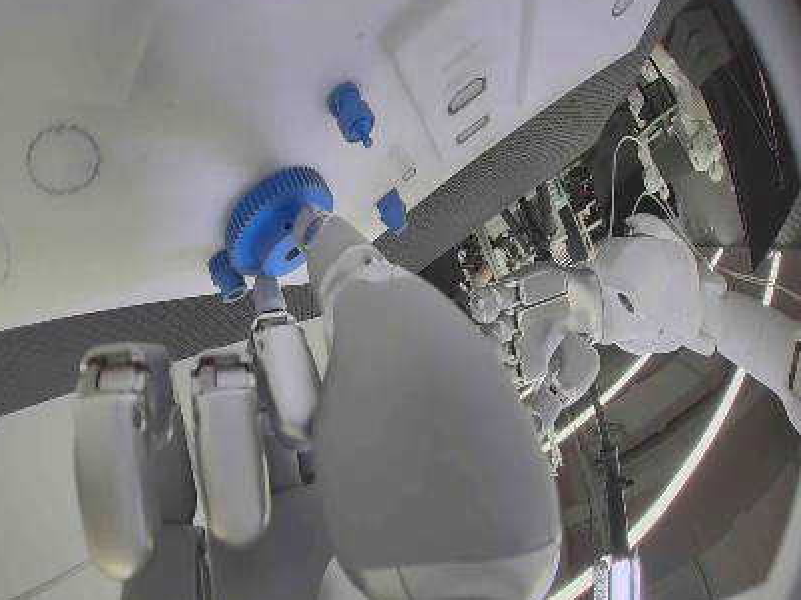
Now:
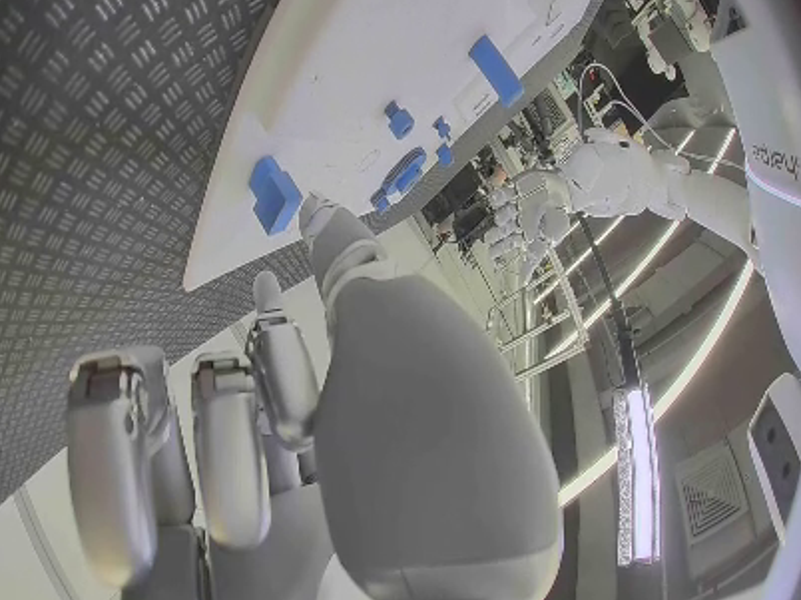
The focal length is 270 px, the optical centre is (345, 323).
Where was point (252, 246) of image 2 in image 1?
out of view
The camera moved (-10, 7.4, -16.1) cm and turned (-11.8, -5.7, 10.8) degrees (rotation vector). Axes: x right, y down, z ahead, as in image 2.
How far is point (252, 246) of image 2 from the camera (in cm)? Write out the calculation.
Same point in image 1: out of view, so can't triangulate
Estimated depth ≈ 19.3 cm
